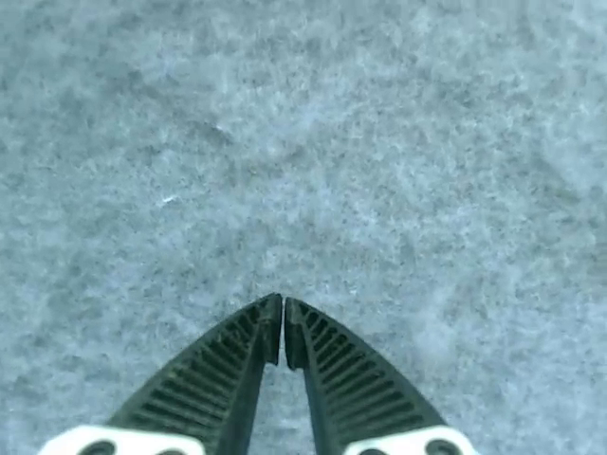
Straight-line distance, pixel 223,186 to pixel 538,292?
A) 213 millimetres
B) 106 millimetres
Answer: B
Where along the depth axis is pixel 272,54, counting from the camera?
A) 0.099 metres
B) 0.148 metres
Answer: B
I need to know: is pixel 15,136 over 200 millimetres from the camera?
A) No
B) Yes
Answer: A
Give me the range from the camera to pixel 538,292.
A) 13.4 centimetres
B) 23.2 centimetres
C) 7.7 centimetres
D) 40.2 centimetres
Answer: A
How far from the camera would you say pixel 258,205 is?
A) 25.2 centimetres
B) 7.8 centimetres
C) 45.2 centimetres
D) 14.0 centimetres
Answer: D
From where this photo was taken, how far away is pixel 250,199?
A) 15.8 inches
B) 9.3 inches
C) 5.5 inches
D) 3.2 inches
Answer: C
